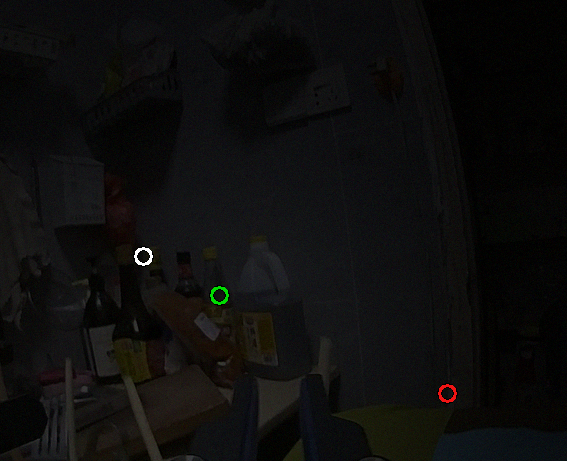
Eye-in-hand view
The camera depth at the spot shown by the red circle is 0.640 m.
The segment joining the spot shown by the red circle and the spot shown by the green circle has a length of 0.487 m.
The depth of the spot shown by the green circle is 0.842 m.
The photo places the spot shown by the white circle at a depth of 0.967 m.
